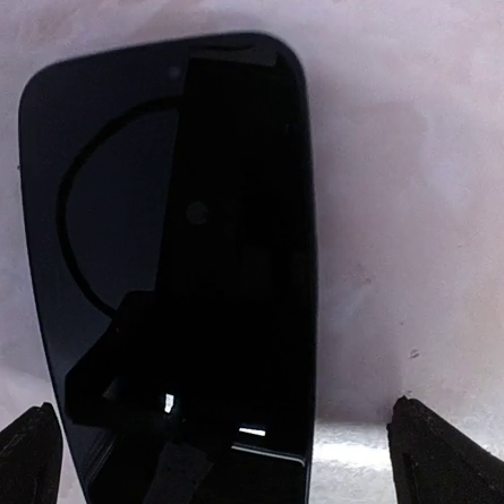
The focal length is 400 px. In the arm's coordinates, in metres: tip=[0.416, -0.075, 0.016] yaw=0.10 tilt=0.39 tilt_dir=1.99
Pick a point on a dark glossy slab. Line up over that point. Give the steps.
Dark glossy slab: pixel (184, 266)
Where the gripper would land: (226, 415)
Offset right in the picture ≈ -0.010 m
Offset up in the picture ≈ 0.042 m
Picture right, in the arm's axes = (cos(yaw), sin(yaw)) = (cos(0.10), sin(0.10)) = (0.995, 0.100)
Picture up, in the arm's axes = (-sin(yaw), cos(yaw)) = (-0.100, 0.995)
Move = offset right × picture right + offset up × picture up = -0.010 × (0.995, 0.100) + 0.042 × (-0.100, 0.995) = (-0.014, 0.041) m
New position = tip + move = (0.416, -0.075) + (-0.014, 0.041) = (0.402, -0.034) m
Length of the move = √((-0.014)² + 0.041²) = 0.043 m
Lined up before moving (within 0.02 m)? 0.043 ≥ 0.02, so no
